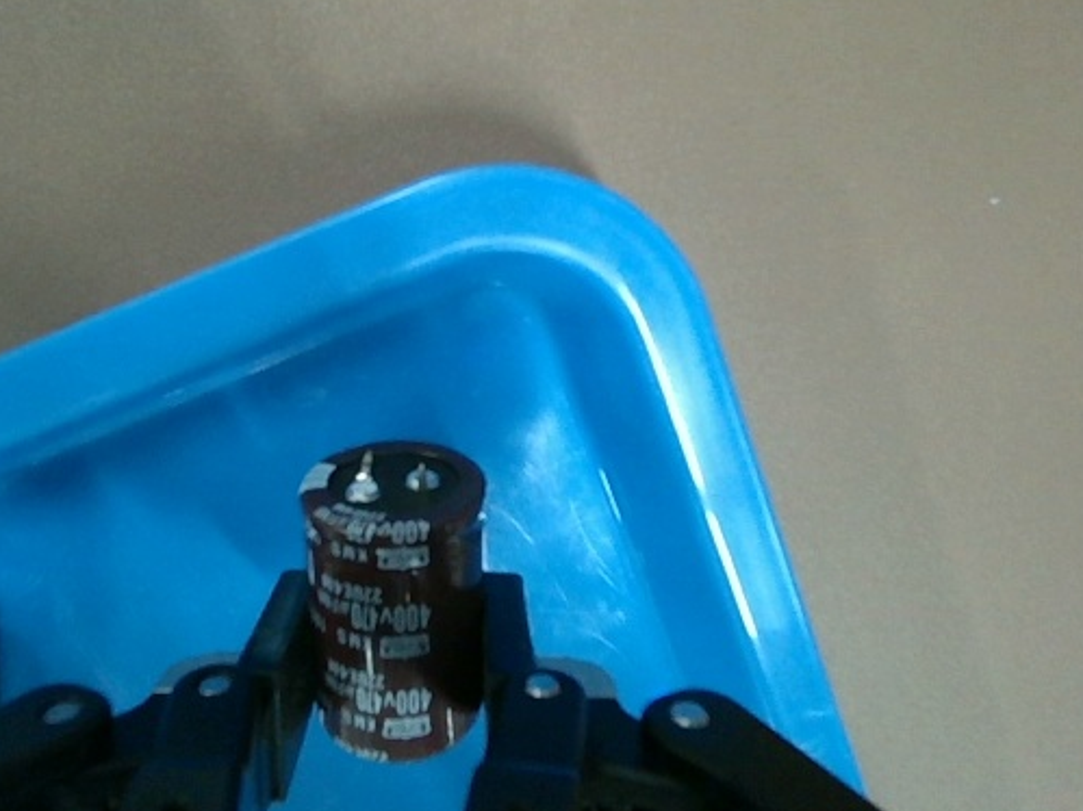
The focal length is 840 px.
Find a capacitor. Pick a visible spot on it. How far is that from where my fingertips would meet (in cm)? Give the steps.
Where the fingertips would meet: at (399, 650), depth ≈ 16.4 cm
Capacitor: at (393, 508), depth ≈ 12.6 cm
Forward = object depth - fingertip depth = 12.6 - 16.4 = -3.8 cm
Right of the fingertips ≈ 0.2 cm
Down from the fingertips ≈ -3.6 cm
Distance = sqrt(forward^2 + right^2 + down^2) = sqrt((-3.8)^2 + 0.2^2 + (-3.6)^2) = 5.2 cm
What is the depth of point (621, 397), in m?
0.155
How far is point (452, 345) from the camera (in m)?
0.167
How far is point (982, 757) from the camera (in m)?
0.205
